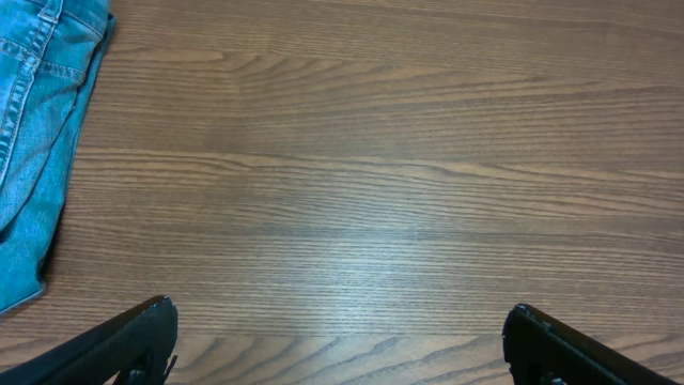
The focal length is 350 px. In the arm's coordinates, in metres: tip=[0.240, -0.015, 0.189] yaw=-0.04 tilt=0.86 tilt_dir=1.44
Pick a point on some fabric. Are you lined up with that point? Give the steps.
Fabric: at (56, 31)
Where the gripper would land, going straight down: (311, 330)
Gap right in the image ≈ -0.234 m
Gap up in the image ≈ 0.235 m
Image right, in the arm's axes = (cos(yaw), sin(yaw)) = (cos(-0.04), sin(-0.04)) = (0.999, -0.040)
Image up, in the arm's axes = (-sin(yaw), cos(yaw)) = (0.040, 0.999)
Move = gap right × image right + gap up × image up = -0.234 × (0.999, -0.040) + 0.235 × (0.040, 0.999) = (-0.224, 0.244) m
Target = tip + move = (0.240, -0.015) + (-0.224, 0.244) = (0.016, 0.229) m
Length of the move = √((-0.224)² + 0.244²) = 0.331 m
Lined up (within 0.02 m)? 0.331 ≥ 0.02, so no
